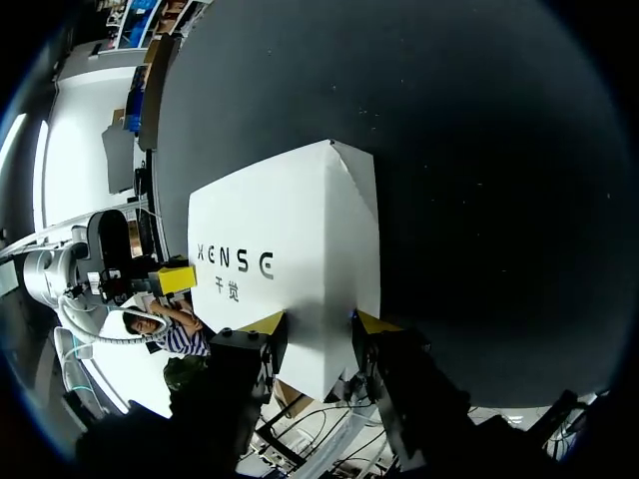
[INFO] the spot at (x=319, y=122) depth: 12.9 cm.
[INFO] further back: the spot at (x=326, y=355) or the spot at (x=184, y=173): The spot at (x=184, y=173).
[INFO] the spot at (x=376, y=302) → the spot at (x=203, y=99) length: 35.9 cm.
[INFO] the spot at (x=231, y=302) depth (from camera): 15.1 cm.
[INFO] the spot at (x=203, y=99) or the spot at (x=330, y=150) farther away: The spot at (x=203, y=99).
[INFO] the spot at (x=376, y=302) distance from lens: 12.3 cm.
